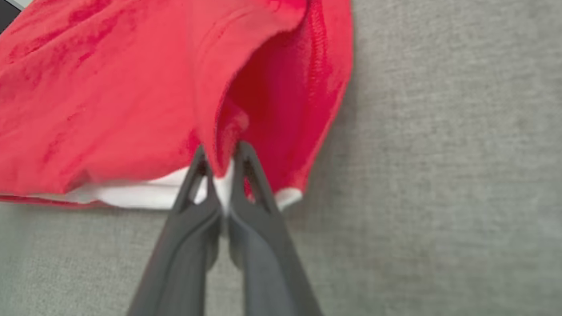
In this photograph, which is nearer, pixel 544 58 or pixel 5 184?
pixel 544 58

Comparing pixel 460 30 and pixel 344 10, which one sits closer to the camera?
pixel 460 30

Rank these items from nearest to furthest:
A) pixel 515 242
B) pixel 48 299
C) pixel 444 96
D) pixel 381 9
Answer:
pixel 515 242, pixel 444 96, pixel 381 9, pixel 48 299

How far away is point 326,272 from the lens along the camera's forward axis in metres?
0.126

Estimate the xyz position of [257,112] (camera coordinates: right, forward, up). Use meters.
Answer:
(-0.008, 0.131, 0.015)

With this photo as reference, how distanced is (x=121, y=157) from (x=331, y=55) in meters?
0.097

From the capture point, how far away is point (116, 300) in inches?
6.63

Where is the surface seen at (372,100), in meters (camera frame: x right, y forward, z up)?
(0.031, 0.139, 0.020)

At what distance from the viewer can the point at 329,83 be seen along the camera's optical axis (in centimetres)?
14.4

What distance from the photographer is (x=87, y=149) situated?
173 millimetres

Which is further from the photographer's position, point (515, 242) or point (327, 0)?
point (327, 0)

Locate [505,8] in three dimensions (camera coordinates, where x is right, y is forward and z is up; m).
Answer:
(0.070, 0.127, 0.047)

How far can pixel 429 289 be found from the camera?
0.111 meters

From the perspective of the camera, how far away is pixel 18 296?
0.213 metres

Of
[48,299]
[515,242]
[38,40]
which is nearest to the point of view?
[515,242]

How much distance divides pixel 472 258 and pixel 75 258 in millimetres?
181

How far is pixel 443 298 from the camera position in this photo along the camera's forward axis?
4.27 inches

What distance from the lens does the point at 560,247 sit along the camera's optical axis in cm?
10.0

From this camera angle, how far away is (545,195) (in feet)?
0.345

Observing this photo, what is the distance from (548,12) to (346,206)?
82 mm

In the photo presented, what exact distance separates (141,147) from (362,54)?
0.097 metres

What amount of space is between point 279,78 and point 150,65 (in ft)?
0.276
